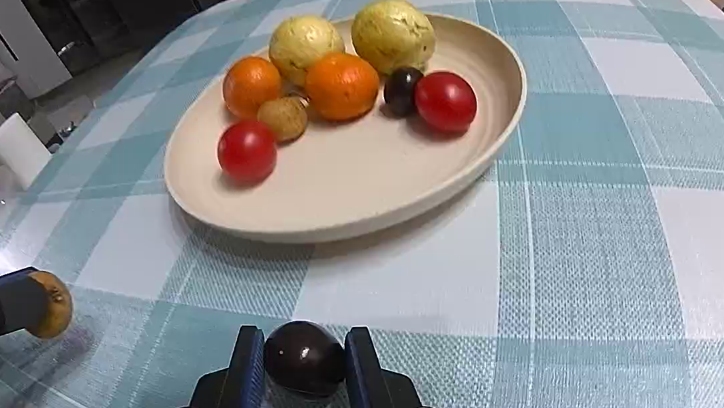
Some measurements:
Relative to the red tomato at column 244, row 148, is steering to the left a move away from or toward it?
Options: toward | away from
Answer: toward
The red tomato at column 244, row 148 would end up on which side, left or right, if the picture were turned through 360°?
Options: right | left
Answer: left
